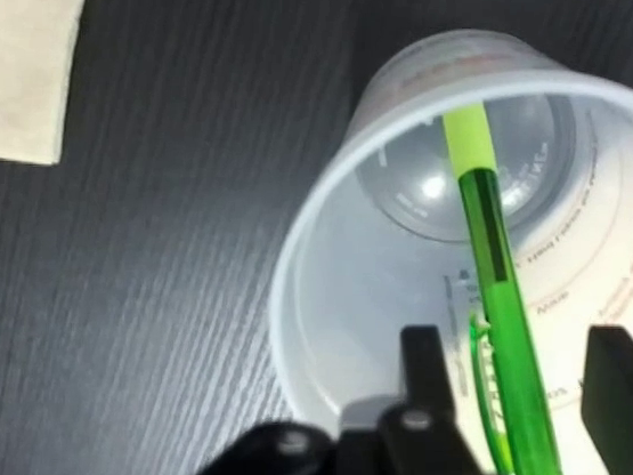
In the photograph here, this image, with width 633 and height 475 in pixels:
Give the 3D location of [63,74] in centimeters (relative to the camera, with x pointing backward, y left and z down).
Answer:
(-24.4, 7.1, -4.6)

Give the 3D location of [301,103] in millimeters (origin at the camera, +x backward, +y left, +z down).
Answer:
(-245, 4, -39)

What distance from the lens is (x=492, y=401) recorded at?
0.190m

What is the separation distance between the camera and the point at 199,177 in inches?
10.13

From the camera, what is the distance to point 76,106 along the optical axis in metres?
0.250

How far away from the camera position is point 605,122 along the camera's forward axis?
0.730ft

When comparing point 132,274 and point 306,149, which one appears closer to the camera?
point 306,149

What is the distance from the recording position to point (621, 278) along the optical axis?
0.685ft

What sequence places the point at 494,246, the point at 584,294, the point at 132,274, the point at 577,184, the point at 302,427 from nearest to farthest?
the point at 302,427
the point at 494,246
the point at 584,294
the point at 577,184
the point at 132,274

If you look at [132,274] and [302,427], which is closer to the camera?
[302,427]

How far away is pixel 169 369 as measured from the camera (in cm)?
28.8

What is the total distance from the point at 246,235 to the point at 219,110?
41 mm

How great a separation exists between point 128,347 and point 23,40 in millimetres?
104

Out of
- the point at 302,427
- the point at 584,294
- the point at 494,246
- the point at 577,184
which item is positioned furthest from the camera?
the point at 577,184

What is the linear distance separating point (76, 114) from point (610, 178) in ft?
0.501

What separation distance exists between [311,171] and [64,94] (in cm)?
7.4

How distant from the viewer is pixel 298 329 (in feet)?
0.571

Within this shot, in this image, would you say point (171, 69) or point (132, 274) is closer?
point (171, 69)

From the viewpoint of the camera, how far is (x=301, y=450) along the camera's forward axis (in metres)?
0.116

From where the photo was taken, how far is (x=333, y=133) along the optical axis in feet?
0.819

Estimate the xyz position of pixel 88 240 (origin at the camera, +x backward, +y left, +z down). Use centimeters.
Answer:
(-26.9, 7.2, 0.1)

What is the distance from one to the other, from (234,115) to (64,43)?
0.050 metres

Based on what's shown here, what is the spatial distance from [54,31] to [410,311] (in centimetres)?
12.6
